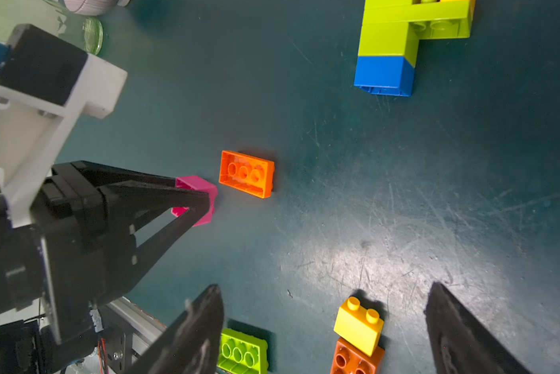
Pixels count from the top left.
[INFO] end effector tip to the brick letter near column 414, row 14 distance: 158 millimeters
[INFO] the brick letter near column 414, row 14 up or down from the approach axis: up
